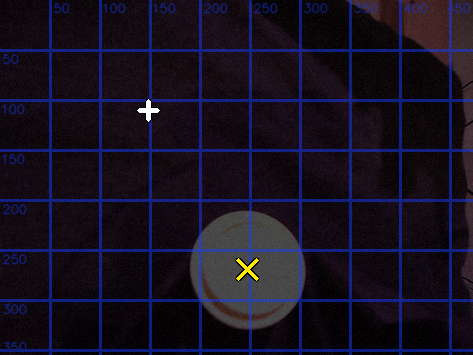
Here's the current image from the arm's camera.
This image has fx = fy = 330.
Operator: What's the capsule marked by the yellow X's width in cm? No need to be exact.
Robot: About 4 centimetres
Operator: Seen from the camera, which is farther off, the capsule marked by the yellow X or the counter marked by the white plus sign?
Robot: The counter
